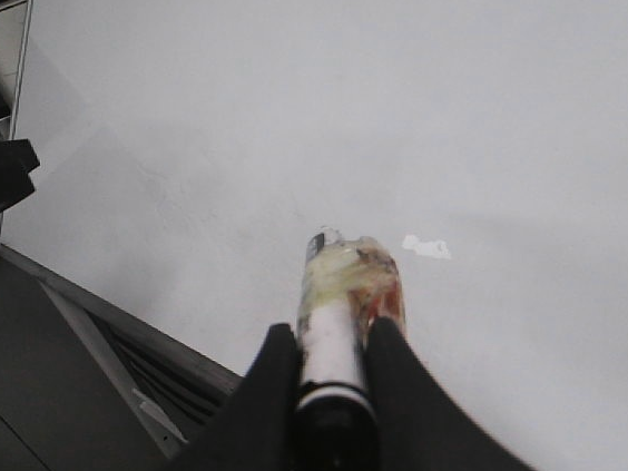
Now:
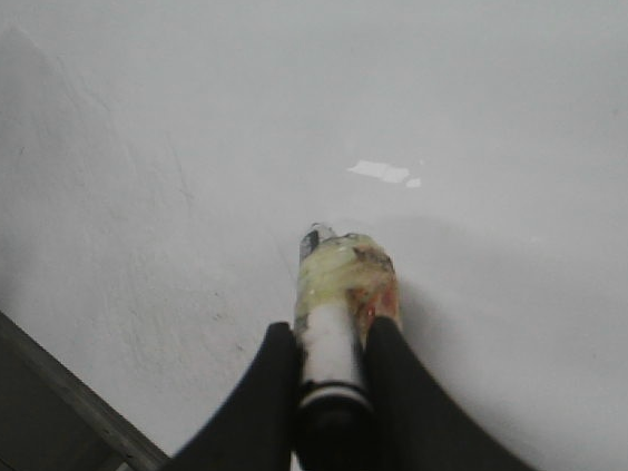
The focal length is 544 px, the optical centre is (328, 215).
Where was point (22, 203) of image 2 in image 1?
[181, 234]
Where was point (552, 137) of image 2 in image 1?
[533, 166]
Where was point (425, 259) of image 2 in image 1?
[465, 241]
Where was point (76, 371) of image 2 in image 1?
[216, 352]
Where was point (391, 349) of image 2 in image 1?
on the gripper
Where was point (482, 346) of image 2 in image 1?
[500, 288]
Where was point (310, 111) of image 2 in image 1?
[391, 160]
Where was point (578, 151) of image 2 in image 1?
[546, 172]
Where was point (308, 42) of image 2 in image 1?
[391, 120]
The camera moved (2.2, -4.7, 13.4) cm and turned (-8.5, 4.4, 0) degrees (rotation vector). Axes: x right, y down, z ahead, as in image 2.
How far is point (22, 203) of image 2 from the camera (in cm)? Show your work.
Match in image 1: (181, 234)
Lens distortion: small
Corrected for the turn = (181, 234) rotated by (8.5, -4.4, 0) degrees = (134, 152)
Parallax in x = 134 − 22 = 112 px
Pixels from centre = 134 − 328 = -194 px
Depth = (focal length × move right − pixels from centre × move ahead) / parallax = (544 × 2.2 − (-194) × 13.4) / 112 = (1196.8 − (-2599.6)) / 112 = 3796.4 / 112 = 33.9 cm
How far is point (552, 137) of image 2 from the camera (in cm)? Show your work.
Match in image 1: (533, 166)
Lens distortion: small
Corrected for the turn = (533, 166) rotated by (8.5, -4.4, 0) degrees = (491, 85)
Parallax in x = 491 − 552 = -61 px
Pixels from centre = 491 − 328 = 163 px
Depth = (focal length × move right − pixels from centre × move ahead) / parallax = (544 × 2.2 − 163 × 13.4) / (-61) = (1196.8 − 2184.2) / (-61) = -987.4 / (-61) = 16.2 cm
